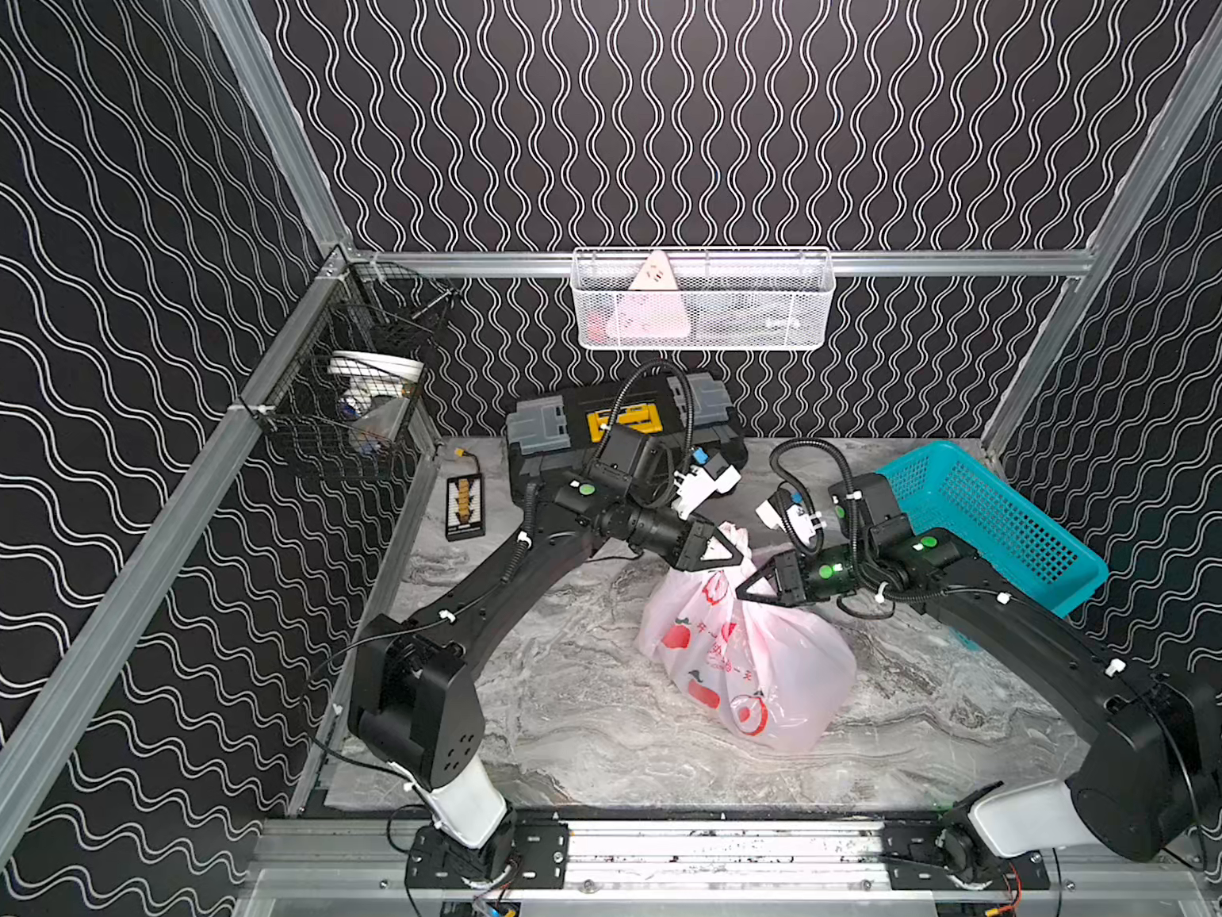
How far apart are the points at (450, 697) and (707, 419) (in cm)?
69.2
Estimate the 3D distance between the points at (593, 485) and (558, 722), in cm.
43.9
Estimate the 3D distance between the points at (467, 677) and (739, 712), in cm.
43.9
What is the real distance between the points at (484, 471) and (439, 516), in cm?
12.7
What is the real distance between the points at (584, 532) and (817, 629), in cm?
39.3
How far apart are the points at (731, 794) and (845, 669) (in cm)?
23.3
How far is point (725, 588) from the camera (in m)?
0.772
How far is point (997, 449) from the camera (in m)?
1.255
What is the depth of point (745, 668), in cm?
79.2
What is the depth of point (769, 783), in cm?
81.9
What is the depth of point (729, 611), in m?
0.771
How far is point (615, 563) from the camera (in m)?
1.046
